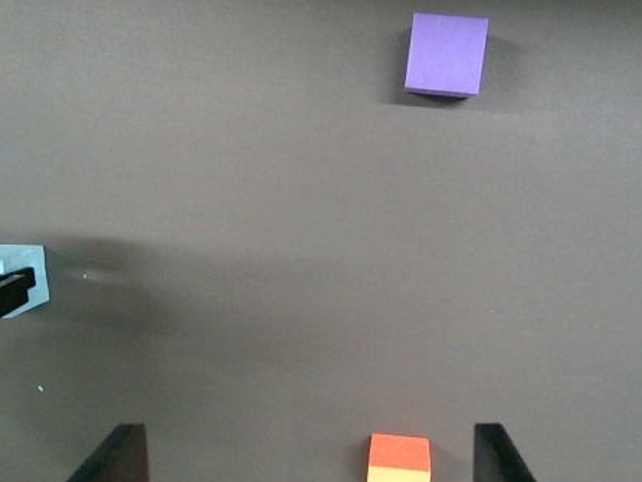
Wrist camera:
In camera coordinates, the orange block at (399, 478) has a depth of 0.538 m.
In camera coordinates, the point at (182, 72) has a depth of 0.547 m.
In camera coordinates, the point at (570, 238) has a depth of 0.521 m.
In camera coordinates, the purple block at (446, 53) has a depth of 0.460 m.
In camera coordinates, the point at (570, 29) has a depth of 0.488 m.
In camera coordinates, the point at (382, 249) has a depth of 0.550 m.
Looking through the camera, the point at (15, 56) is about 0.569 m away.
